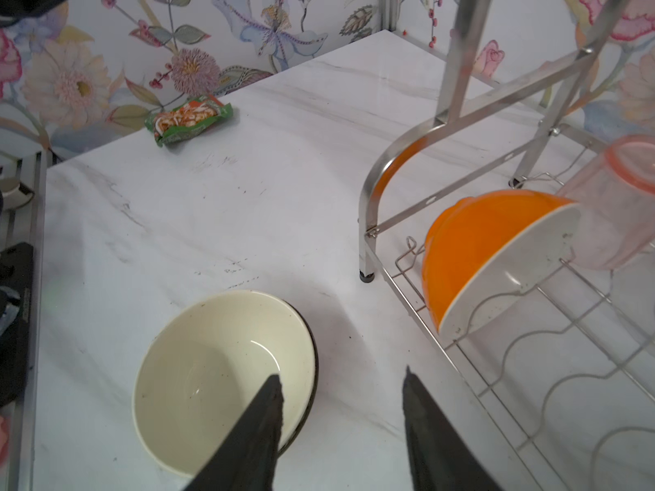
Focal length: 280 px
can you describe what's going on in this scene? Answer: a pale bowl and a small colorful packet sit on a white marbled surface in front of floral wallpaper. on the right, a metal rack holds an orange bowl with a white inside and a see-through pinkish cup. two dark gripper fingers poke in from the bottom edge.
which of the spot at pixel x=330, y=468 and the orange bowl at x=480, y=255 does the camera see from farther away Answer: spot at pixel x=330, y=468
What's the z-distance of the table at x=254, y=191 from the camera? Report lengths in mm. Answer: 390
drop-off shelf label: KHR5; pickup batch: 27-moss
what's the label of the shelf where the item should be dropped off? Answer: KHR5
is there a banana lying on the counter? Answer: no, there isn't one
